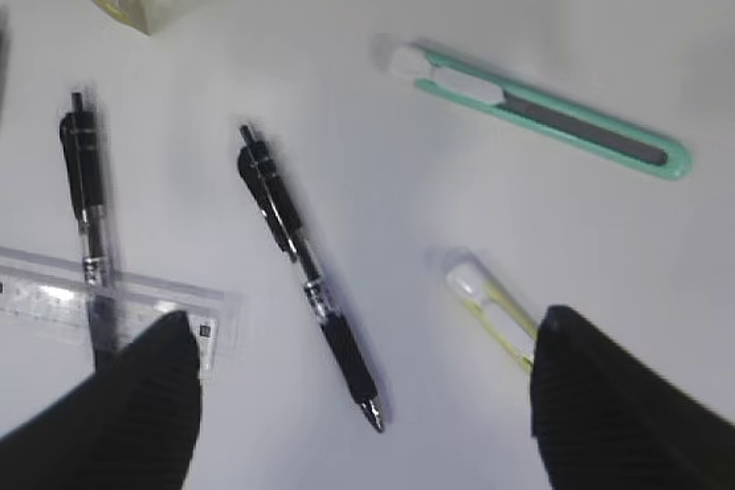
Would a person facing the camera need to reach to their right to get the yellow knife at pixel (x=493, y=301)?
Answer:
no
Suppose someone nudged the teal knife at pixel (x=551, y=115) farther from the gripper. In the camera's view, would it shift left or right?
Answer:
right
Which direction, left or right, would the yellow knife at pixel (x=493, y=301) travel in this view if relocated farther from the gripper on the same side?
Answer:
right
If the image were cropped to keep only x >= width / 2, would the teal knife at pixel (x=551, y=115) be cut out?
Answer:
no
